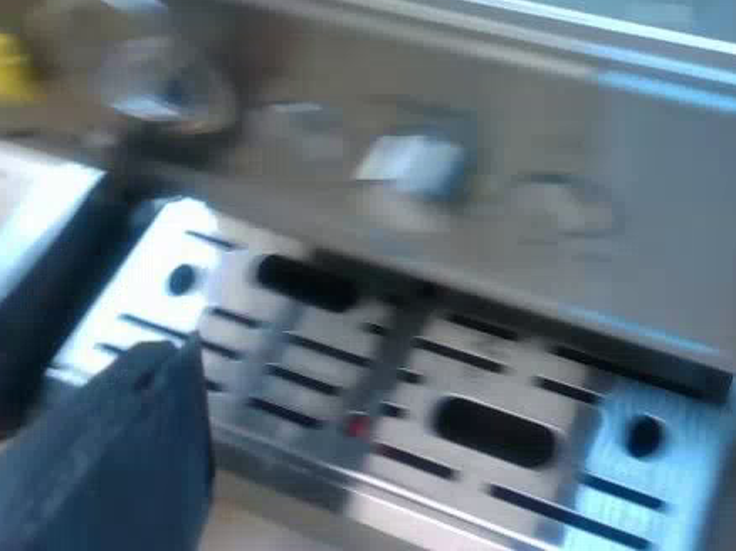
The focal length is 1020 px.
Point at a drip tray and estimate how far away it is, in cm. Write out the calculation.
Pixel: (484, 425)
Endpoints: (96, 305), (713, 506)
Size in pixels = sqrt((713 - 96)**2 + (506 - 305)**2) = 649 px
Physical size ~ 28.4 cm
Depth = focal length * physical size / size in pixels = 1020 * 28.4 / 649 = 44.6 cm
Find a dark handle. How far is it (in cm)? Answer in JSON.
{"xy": [17, 325], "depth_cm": 45.2}
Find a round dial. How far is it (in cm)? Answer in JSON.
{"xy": [140, 73], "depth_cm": 24.5}
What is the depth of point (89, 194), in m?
0.51
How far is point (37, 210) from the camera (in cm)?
51.3
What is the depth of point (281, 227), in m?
0.27
